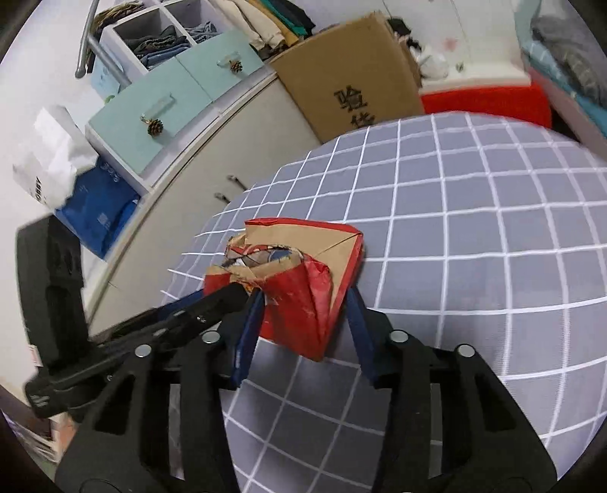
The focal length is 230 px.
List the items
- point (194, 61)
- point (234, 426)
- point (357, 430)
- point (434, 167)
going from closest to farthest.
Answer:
point (357, 430) < point (234, 426) < point (434, 167) < point (194, 61)

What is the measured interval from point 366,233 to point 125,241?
0.507 metres

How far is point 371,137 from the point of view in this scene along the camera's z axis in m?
0.232

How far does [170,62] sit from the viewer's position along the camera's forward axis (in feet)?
1.697

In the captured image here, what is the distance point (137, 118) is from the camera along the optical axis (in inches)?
18.87

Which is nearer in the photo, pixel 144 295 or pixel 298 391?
pixel 298 391

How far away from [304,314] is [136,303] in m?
0.509

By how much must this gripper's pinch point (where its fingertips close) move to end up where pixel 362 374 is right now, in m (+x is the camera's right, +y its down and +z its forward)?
(0.029, 0.037, -0.025)

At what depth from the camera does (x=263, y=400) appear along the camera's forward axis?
11.9 centimetres

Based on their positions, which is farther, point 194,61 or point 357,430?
point 194,61

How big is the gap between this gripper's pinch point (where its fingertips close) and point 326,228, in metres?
0.045

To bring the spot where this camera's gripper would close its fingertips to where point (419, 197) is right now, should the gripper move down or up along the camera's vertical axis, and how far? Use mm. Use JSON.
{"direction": "up", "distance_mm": 63}

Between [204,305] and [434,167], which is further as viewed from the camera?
[434,167]

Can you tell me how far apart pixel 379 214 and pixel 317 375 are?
11.7 cm

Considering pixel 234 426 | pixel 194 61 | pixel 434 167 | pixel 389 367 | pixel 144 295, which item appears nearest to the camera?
pixel 389 367

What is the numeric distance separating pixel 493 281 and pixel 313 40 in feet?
2.789

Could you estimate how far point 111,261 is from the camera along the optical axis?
377mm

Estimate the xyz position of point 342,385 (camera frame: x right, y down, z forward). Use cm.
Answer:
(2.0, 8.1, 10.5)

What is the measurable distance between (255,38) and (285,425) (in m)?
1.169

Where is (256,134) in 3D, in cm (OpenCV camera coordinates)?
(-16.4, -33.4, 72.4)

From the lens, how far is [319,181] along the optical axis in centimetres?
23.1

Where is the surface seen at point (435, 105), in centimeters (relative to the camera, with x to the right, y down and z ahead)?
(65.5, -64.6, 91.0)

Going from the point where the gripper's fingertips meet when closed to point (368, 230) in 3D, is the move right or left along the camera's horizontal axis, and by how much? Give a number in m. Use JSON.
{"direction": "right", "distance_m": 0.043}

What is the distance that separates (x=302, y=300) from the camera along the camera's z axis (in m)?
0.112

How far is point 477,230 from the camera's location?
0.113m

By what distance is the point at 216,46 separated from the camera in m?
0.631

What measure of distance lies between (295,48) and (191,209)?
65.6 cm
